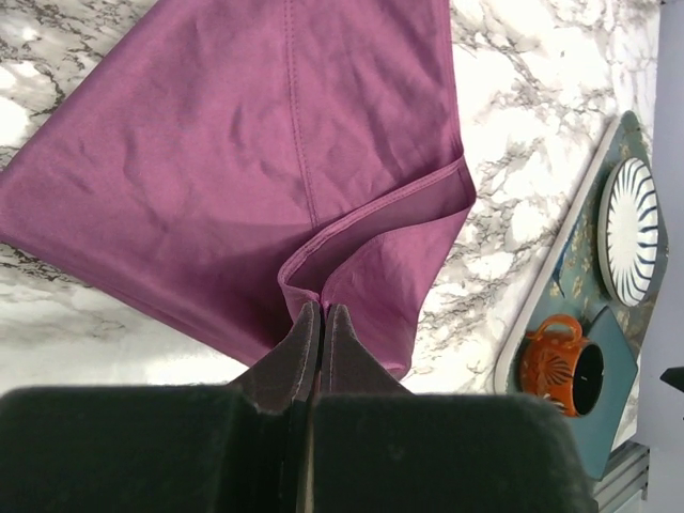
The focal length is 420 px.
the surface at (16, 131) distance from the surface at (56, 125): 15 mm
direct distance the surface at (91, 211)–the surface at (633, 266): 667 mm
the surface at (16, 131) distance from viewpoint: 174 mm
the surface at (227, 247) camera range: 230 mm
